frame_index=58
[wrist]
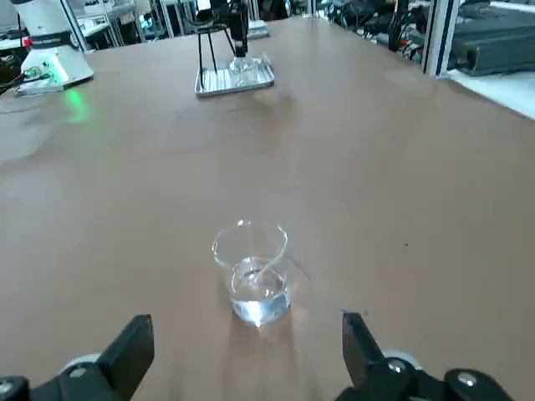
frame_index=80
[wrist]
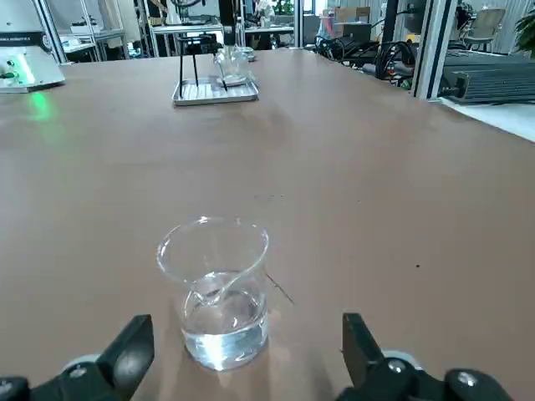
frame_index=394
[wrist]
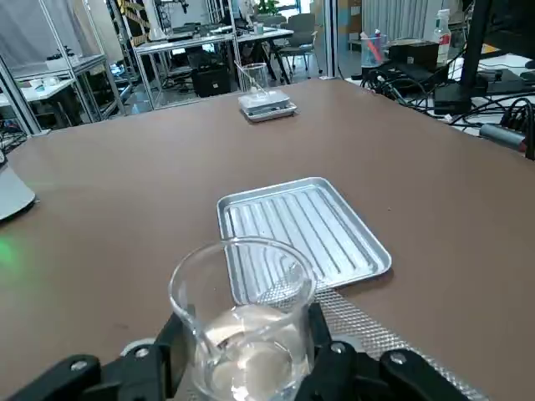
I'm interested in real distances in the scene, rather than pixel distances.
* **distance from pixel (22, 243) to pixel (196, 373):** 570mm
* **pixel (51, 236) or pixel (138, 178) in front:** pixel (51, 236)
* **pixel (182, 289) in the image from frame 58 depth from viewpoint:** 312mm
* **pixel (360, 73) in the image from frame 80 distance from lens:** 993mm
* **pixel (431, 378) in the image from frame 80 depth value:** 98mm
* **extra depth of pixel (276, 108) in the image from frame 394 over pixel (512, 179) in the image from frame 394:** 446mm
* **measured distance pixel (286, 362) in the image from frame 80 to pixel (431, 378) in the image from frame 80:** 106mm
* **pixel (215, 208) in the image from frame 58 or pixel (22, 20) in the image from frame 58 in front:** pixel (215, 208) in the image from frame 58
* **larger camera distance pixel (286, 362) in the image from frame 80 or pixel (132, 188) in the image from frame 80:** pixel (132, 188) in the image from frame 80
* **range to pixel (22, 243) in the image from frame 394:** 551mm
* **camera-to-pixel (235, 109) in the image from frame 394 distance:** 1103mm
